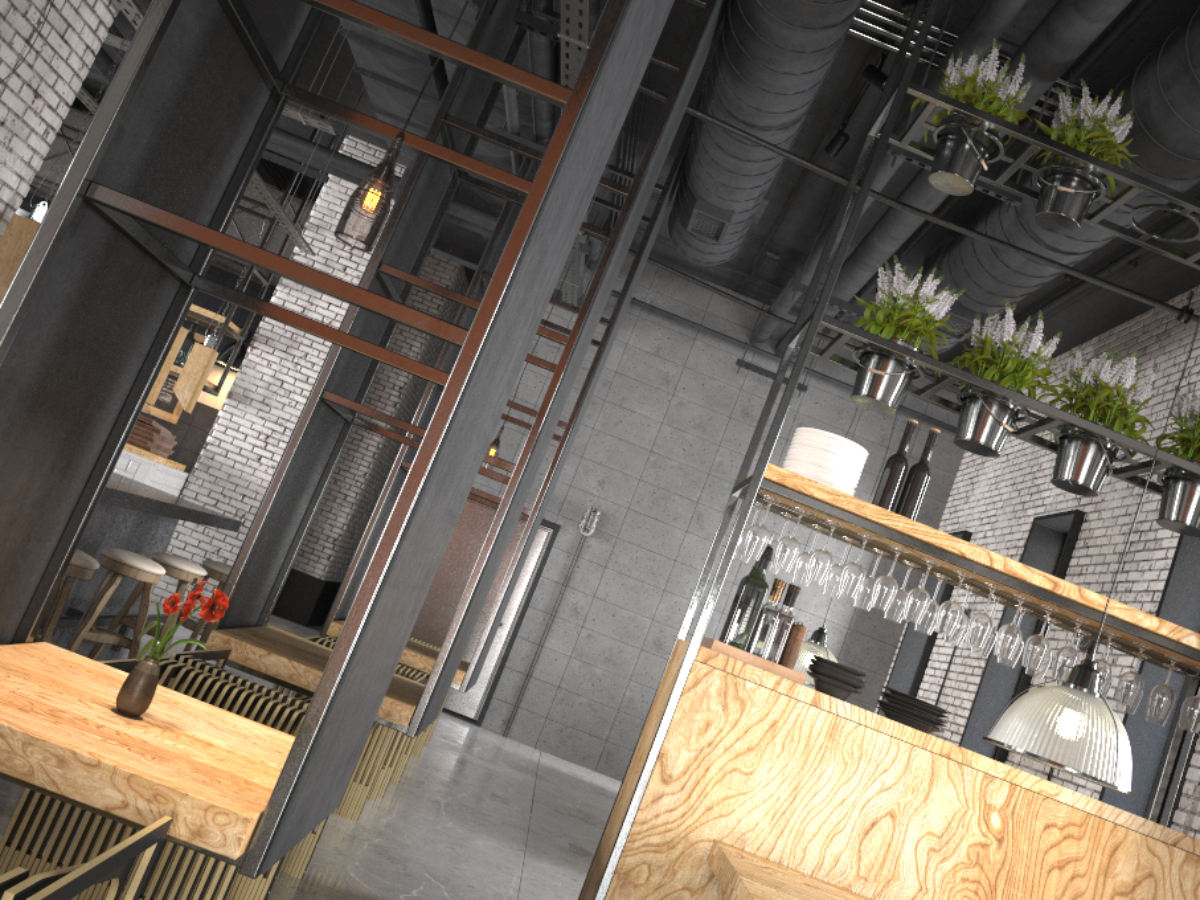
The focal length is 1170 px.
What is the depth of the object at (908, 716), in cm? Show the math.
Endpoints: (880, 699), (944, 724)
Actual span: about 29.3 cm
Span in the image = sqrt((944 - 880)^2 + (724 - 699)^2) = 69 px
Distance from the camera = focal length * actual span / span in the image = 1170 * 29.3 / 69 = 496.8 cm
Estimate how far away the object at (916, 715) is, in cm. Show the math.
Endpoints: (877, 706), (945, 718)
Actual span: about 29.4 cm
Span in the image = sqrt((945 - 877)^2 + (718 - 706)^2) = 69 px
Distance from the camera = focal length * actual span / span in the image = 1170 * 29.4 / 69 = 498.5 cm
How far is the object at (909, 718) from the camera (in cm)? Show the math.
Endpoints: (877, 710), (945, 723)
Actual span: about 29.5 cm
Span in the image = sqrt((945 - 877)^2 + (723 - 710)^2) = 69 px
Distance from the camera = focal length * actual span / span in the image = 1170 * 29.5 / 69 = 500.2 cm
